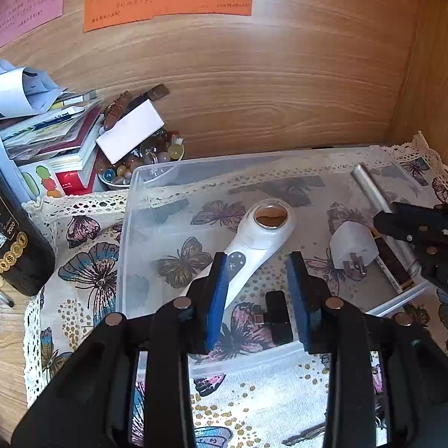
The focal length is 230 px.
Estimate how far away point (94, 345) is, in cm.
5.0
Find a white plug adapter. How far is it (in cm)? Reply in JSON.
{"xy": [354, 247], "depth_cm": 18.6}
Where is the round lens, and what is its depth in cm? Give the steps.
Position in the image: (271, 216)
Edge pixels: (259, 207), (283, 223)
Span in pixels = sqrt((283 - 259)^2 + (223 - 207)^2) = 29 px
Physical span: about 2.6 cm
Distance from the camera = focal length * physical span / span in pixels = 230 * 2.6 / 29 = 20.6 cm
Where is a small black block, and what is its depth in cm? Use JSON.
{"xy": [278, 316], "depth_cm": 16.1}
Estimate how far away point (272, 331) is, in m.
0.154
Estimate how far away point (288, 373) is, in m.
0.130
